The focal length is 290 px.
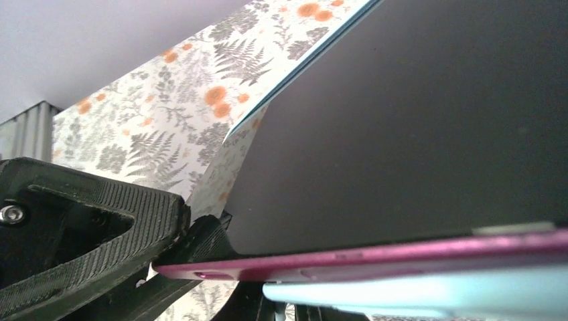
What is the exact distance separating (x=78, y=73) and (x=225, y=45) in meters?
0.34

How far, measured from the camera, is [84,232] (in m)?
0.13

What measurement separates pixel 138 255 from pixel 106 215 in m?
0.07

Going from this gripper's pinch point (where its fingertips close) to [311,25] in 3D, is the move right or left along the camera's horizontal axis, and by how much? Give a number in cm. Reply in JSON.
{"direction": "right", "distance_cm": 4.4}

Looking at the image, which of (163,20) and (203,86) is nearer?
(203,86)

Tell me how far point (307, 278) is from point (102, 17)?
2.243ft

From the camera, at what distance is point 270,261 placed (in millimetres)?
74

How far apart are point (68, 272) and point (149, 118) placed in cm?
47.0

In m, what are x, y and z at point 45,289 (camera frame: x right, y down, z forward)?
(-0.070, 0.037, 0.083)

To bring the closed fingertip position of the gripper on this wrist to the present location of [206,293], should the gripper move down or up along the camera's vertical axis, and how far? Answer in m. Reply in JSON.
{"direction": "down", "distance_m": 0.116}

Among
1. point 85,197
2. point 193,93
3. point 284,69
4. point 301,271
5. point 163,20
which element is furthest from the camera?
point 163,20

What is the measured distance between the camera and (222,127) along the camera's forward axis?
0.45 m

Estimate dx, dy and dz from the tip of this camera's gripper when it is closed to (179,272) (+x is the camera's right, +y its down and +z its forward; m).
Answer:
(-0.040, 0.005, 0.007)

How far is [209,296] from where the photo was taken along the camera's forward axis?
0.33 m

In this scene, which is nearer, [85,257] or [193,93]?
[85,257]

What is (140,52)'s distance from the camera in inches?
25.13

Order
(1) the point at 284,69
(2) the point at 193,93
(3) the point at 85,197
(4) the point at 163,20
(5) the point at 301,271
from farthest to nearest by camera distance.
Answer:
(4) the point at 163,20 > (2) the point at 193,93 > (1) the point at 284,69 > (3) the point at 85,197 > (5) the point at 301,271

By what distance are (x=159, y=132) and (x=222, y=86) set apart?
132mm

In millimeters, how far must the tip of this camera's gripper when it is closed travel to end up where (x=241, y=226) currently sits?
21

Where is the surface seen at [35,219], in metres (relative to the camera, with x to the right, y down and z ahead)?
(-0.093, 0.021, 0.106)

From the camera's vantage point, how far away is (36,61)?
56.9 centimetres

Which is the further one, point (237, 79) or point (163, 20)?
point (163, 20)

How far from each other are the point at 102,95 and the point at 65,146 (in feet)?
0.41

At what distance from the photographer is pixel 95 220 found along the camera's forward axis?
0.14 metres

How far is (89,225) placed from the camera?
5.25 inches

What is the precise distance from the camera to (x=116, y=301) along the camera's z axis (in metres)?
0.12

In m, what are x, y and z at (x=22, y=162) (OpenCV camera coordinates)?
(-0.097, 0.000, 0.106)
